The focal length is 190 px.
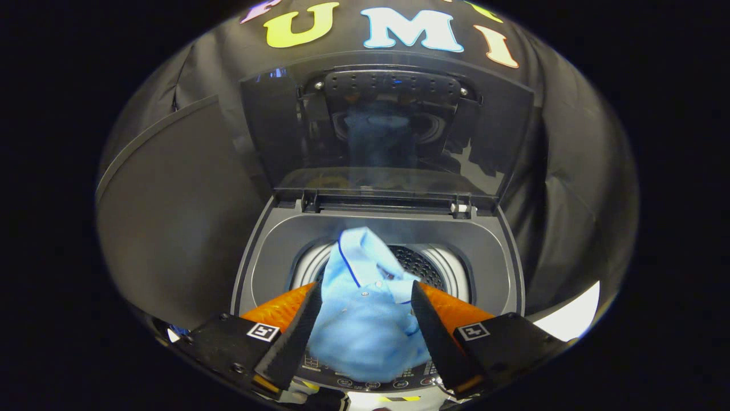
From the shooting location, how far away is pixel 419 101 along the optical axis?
16.2 cm

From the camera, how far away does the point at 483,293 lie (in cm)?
22.7

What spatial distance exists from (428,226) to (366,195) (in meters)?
0.112

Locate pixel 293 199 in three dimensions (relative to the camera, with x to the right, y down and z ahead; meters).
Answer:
(-0.125, -0.027, 0.293)

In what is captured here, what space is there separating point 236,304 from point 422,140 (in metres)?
0.352

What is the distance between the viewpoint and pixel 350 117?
186mm

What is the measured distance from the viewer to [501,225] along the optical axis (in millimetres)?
241

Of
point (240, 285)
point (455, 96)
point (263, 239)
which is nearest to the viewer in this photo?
point (455, 96)

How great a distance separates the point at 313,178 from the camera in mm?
263

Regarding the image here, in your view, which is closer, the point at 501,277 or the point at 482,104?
the point at 482,104

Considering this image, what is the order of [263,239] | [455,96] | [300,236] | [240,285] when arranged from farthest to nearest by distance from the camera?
[300,236]
[263,239]
[240,285]
[455,96]

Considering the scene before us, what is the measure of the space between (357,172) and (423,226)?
0.139 meters

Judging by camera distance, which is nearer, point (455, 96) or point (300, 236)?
point (455, 96)

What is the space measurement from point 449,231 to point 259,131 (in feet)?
1.073

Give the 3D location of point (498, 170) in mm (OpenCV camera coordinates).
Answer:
(192, -72, 223)

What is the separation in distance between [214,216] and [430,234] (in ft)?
1.077

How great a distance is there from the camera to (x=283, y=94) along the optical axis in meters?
0.154

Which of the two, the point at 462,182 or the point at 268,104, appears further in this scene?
the point at 462,182

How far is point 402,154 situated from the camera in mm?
227

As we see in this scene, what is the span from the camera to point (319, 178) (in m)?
0.264

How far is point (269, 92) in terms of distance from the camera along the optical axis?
14.8 cm

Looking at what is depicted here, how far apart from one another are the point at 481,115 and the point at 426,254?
0.268 meters

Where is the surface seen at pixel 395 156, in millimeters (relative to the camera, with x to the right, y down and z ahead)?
(34, -85, 232)
